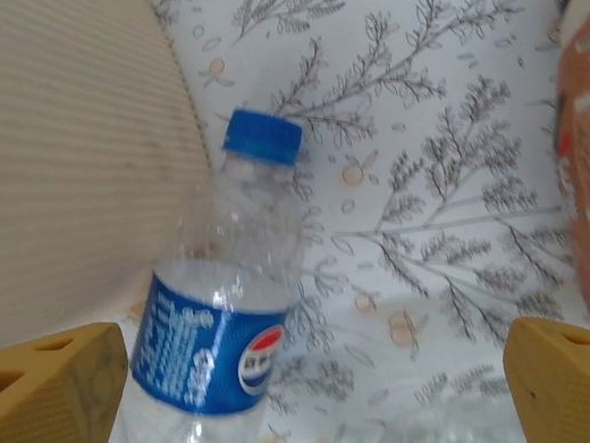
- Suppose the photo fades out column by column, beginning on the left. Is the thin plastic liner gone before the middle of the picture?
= no
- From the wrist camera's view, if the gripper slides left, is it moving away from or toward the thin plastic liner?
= away from
